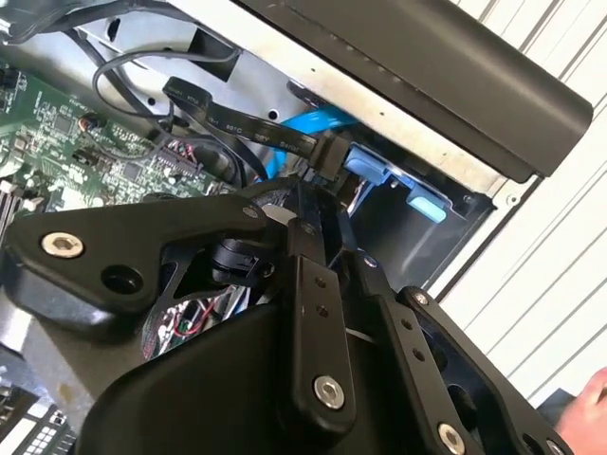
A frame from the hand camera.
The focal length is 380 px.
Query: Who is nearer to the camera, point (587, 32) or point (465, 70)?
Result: point (465, 70)
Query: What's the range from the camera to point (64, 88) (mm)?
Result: 286
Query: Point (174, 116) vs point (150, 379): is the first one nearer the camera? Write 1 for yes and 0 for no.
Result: 0
